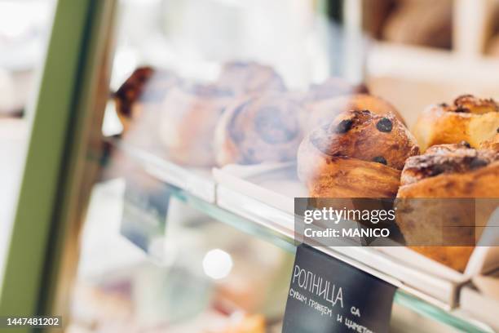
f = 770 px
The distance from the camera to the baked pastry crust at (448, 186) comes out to 56 cm.
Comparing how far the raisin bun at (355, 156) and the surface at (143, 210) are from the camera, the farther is the surface at (143, 210).
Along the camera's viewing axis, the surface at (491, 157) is 56 cm out.
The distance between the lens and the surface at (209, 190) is 75 cm.
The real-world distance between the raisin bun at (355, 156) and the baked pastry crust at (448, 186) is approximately 8 cm.
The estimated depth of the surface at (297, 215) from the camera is 65 cm.
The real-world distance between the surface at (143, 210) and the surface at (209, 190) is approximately 17 cm.
